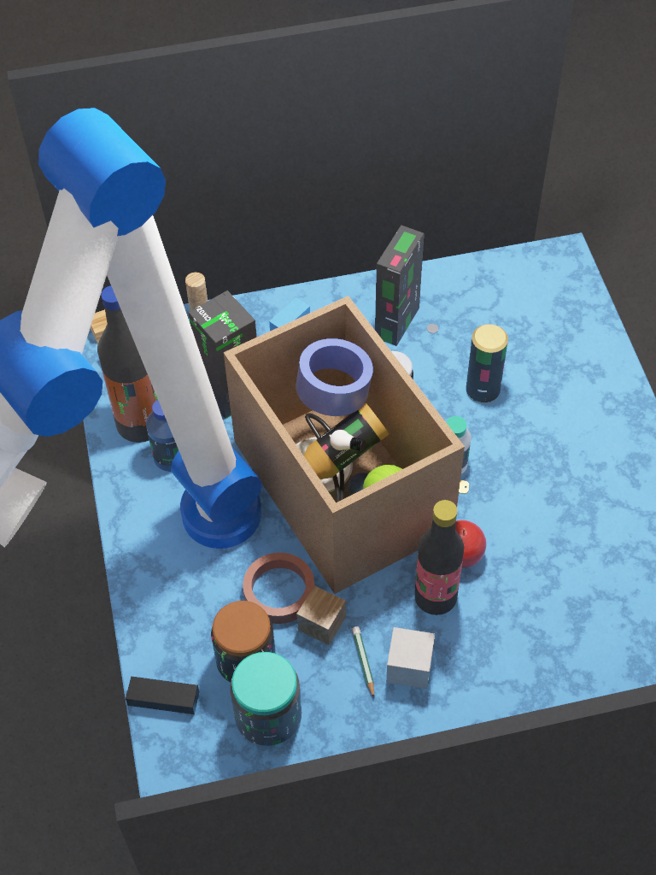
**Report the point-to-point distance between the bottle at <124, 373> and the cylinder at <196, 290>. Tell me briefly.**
About 0.9 ft.

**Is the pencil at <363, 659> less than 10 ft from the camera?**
yes

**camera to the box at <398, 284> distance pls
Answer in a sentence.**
The box at <398, 284> sits about 6.7 ft away.

